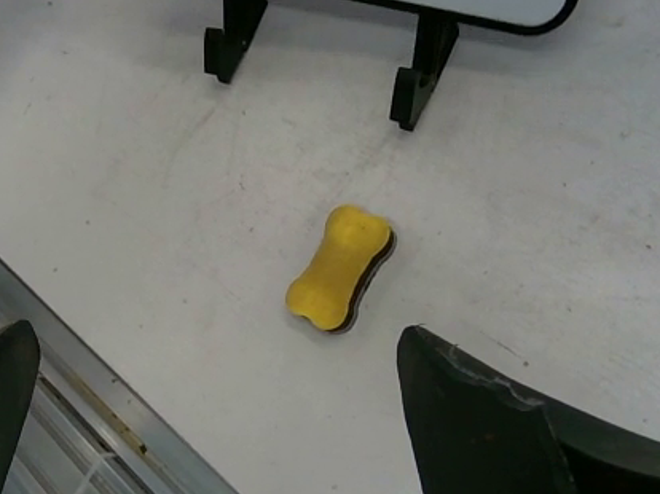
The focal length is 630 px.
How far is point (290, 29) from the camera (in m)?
0.445
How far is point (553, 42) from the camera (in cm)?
35.7
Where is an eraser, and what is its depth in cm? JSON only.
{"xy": [341, 270], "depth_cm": 35.9}
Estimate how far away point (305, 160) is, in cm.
41.2
